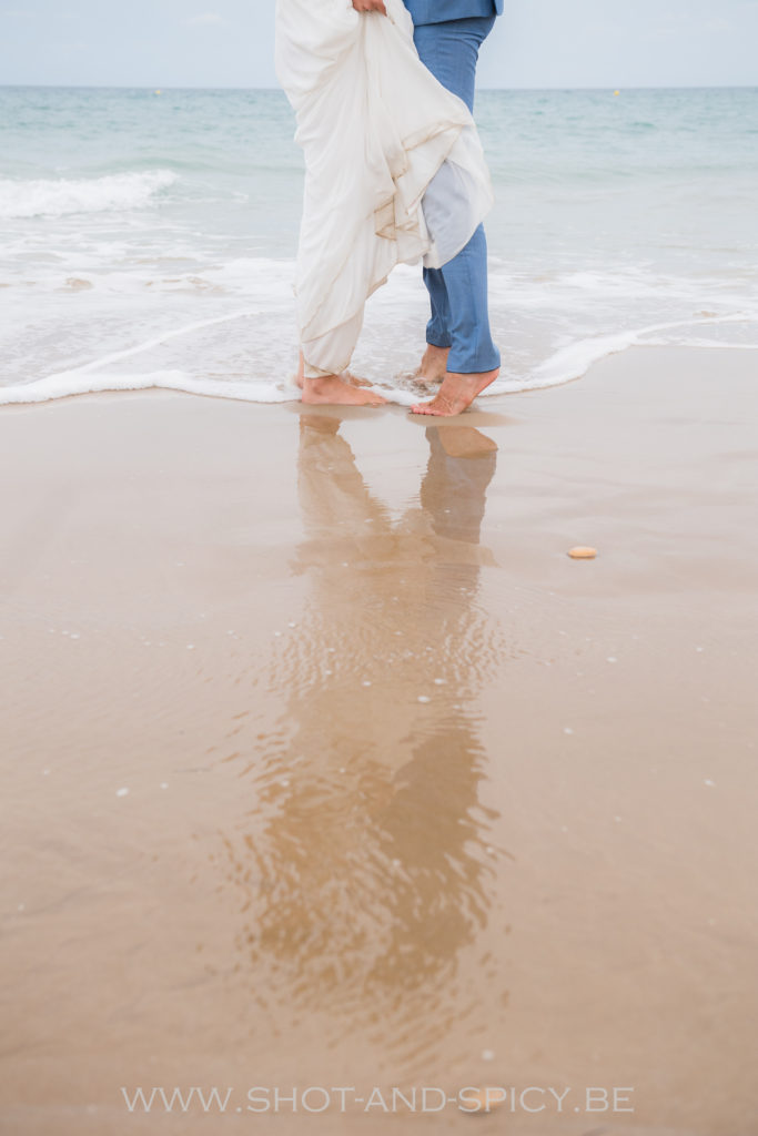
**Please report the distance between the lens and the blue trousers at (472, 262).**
10.1 feet.

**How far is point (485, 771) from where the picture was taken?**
6.0 feet.

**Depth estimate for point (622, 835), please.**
5.7 feet.

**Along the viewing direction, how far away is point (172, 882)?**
5.6 feet.

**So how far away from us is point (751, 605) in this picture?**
7.1 feet.

